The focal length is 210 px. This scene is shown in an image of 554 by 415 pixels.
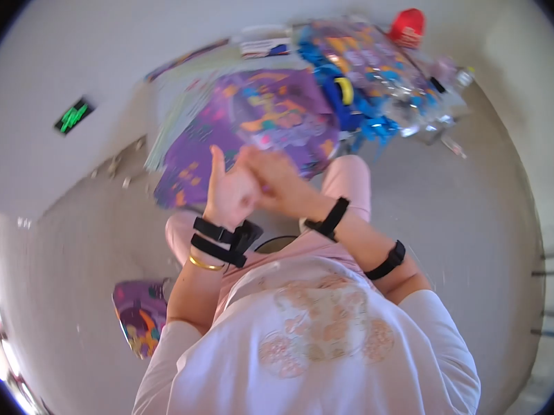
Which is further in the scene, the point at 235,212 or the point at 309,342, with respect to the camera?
the point at 235,212

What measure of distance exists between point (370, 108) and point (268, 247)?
62.0 centimetres

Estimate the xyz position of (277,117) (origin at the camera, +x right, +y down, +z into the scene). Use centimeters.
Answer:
(0.0, -31.6, 70.3)

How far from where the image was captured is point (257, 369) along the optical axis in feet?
0.489

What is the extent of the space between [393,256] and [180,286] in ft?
1.163

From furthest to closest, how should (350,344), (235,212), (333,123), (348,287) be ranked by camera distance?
1. (333,123)
2. (235,212)
3. (348,287)
4. (350,344)

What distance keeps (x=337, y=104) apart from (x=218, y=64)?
0.589m

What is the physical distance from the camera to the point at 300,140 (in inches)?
26.51

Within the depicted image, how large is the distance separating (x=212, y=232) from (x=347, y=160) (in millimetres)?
449

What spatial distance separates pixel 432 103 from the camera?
630mm

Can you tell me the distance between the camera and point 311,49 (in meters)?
0.786

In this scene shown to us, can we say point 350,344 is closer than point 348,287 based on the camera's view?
Yes

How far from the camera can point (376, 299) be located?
204 mm

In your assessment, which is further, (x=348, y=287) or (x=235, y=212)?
(x=235, y=212)

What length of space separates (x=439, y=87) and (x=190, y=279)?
1327mm

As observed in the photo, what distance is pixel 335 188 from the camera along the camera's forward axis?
574 millimetres

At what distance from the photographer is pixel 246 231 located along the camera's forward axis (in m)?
0.364

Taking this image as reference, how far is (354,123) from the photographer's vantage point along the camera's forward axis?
0.687m

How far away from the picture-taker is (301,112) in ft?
2.316

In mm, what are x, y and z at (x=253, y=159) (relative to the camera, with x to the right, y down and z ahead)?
(-42, -84, 368)

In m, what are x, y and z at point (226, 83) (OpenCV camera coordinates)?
(-0.198, -0.486, 0.716)

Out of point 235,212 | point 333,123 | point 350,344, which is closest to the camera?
point 350,344

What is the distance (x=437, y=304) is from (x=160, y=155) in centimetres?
89.8
